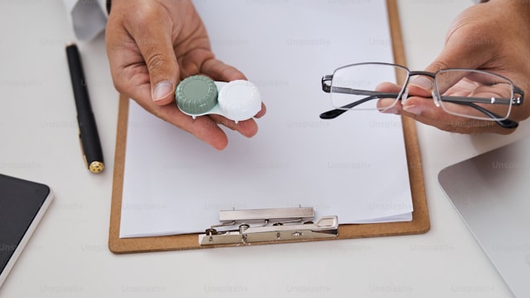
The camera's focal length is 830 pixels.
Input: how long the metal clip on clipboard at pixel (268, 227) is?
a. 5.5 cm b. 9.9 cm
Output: b
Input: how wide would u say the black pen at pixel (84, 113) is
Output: 1.2 cm
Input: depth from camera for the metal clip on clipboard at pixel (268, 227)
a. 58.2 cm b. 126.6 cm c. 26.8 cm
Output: a
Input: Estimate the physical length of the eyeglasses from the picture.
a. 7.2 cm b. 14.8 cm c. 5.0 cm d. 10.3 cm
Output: b
